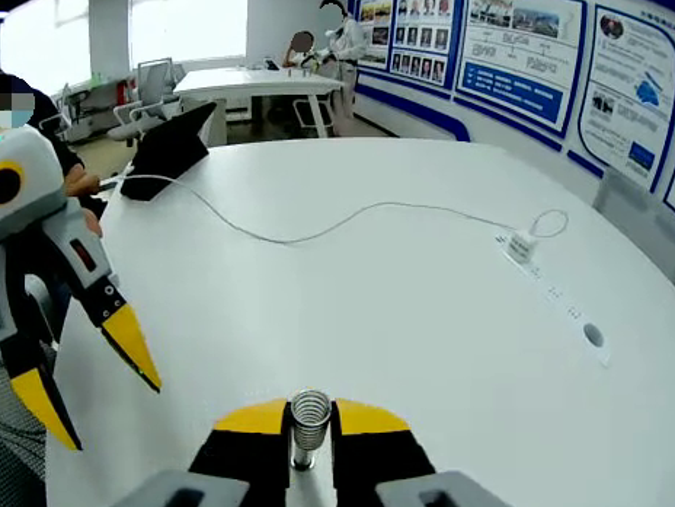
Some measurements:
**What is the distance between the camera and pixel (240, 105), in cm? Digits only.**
399.9

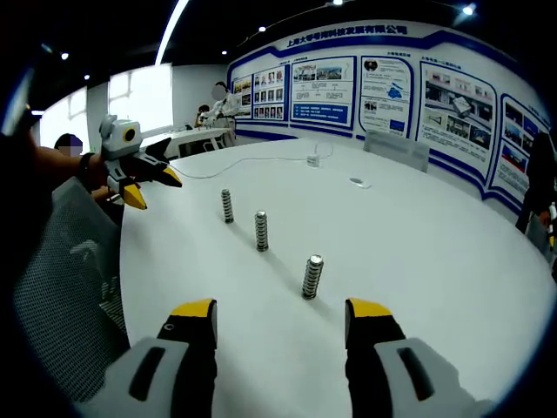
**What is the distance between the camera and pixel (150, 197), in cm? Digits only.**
39.6

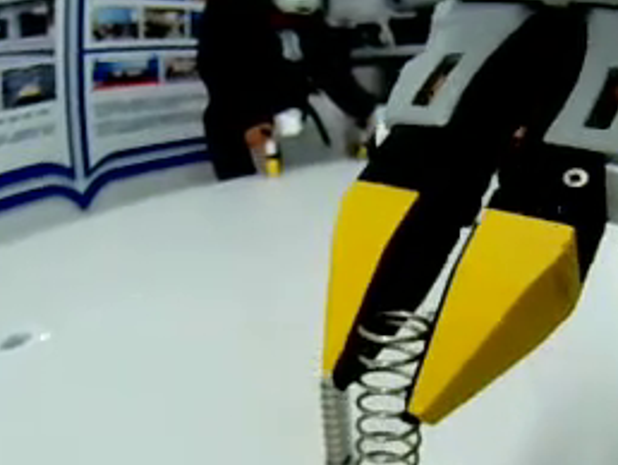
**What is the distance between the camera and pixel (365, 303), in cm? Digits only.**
11.0

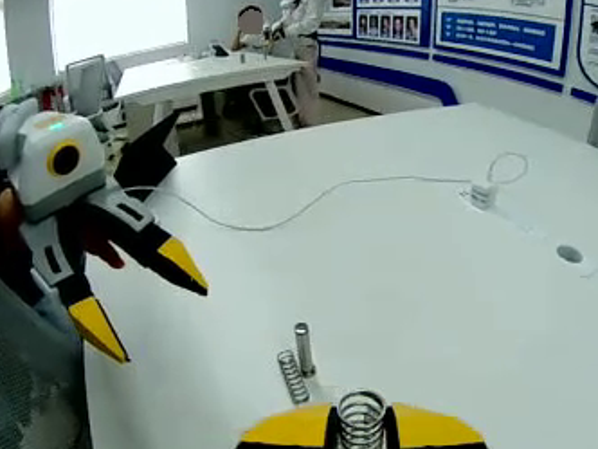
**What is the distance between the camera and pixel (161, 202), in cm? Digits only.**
64.2

